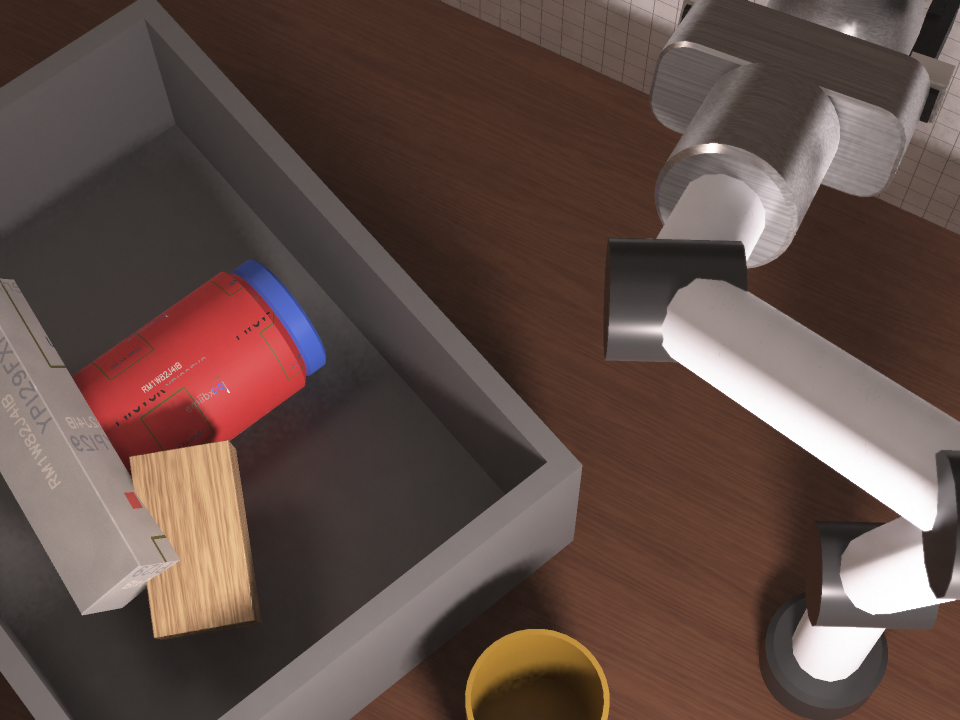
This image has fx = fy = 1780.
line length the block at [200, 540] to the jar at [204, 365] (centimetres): 10.8
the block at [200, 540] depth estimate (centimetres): 96.1
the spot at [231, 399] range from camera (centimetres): 102.2
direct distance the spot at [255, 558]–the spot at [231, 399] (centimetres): 9.9
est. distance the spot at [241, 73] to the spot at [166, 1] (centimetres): 8.1
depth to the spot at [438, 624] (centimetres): 99.0
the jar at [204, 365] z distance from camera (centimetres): 101.4
